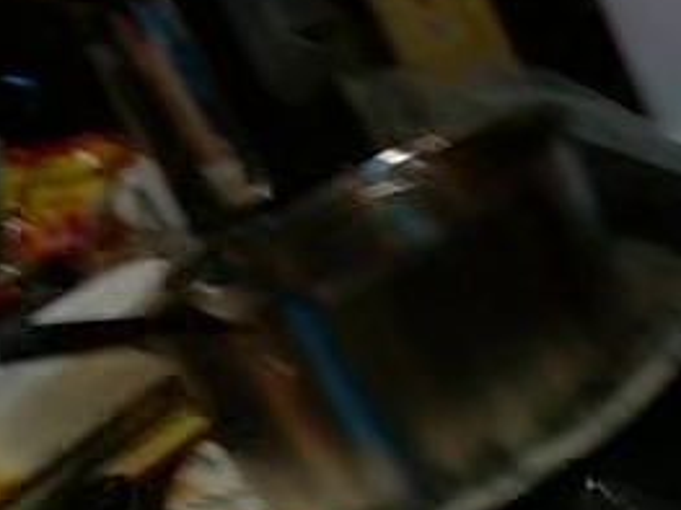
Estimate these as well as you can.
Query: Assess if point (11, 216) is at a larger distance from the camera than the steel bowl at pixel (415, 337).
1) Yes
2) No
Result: 1)
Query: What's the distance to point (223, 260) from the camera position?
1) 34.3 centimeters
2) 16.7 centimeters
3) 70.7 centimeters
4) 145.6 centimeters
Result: 1)
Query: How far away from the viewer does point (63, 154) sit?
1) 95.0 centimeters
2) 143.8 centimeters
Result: 1)
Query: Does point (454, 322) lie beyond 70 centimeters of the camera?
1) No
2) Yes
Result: 1)
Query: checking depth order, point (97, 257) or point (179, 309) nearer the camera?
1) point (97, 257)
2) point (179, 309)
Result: 2)
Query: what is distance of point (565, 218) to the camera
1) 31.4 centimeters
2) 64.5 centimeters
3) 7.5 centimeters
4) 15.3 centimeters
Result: 1)
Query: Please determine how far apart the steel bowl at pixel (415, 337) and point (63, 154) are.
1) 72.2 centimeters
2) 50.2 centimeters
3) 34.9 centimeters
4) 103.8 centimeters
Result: 1)
